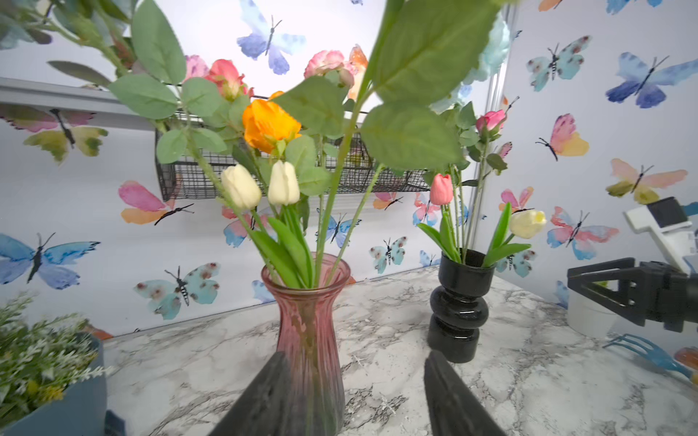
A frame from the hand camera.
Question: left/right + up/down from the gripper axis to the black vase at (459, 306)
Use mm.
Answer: 191 millimeters to the right, 235 millimeters down

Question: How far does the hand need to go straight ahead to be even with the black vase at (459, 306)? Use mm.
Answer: Around 264 millimeters

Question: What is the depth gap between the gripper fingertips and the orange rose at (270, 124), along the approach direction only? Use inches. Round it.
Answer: Around 10 inches

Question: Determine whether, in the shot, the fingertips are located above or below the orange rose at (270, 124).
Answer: Below

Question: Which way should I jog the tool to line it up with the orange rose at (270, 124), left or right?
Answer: Left

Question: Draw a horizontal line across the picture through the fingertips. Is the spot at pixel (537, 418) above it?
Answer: No

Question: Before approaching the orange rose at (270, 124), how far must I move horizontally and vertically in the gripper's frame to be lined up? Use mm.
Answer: 99 millimeters to the left, 53 millimeters up

